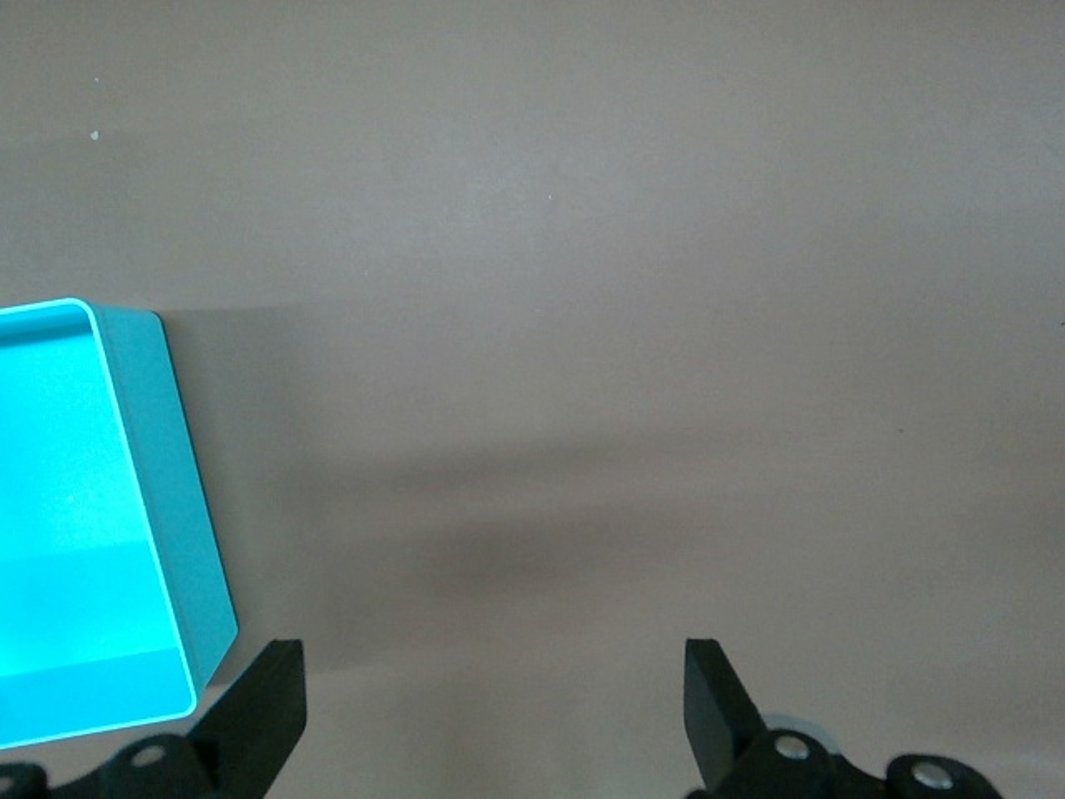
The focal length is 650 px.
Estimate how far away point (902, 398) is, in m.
0.58
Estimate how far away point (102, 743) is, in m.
0.61
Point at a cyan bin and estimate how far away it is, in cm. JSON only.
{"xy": [117, 608], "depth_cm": 58.8}
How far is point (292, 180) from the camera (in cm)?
52.8
